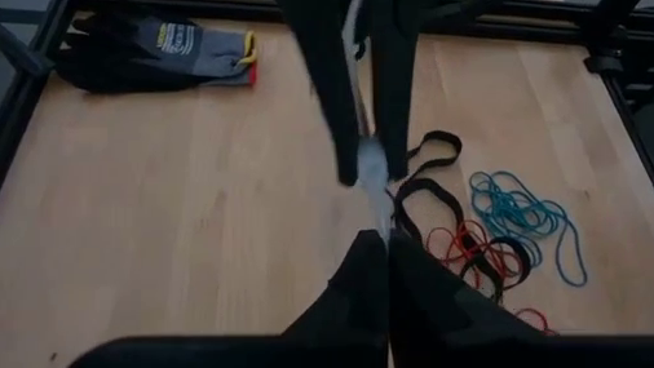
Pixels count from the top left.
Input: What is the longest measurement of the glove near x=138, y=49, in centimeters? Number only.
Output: 22.1
